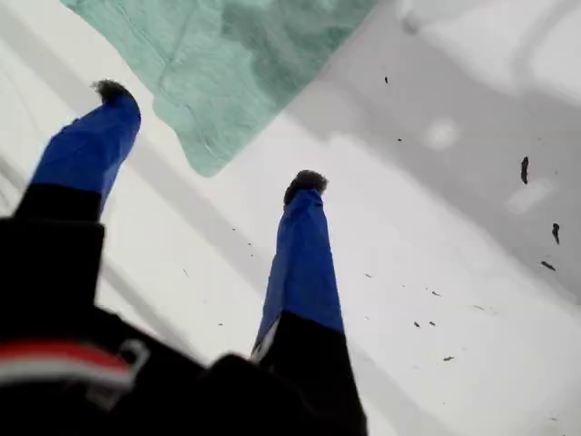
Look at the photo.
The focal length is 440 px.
- the tshirt located at x=228, y=74 depth from viewpoint (mm): 219
- more distant: the point at x=526, y=288 or the point at x=423, y=324: point at x=423, y=324
- the point at x=423, y=324 distance from the tshirt located at x=228, y=74 (mm): 168
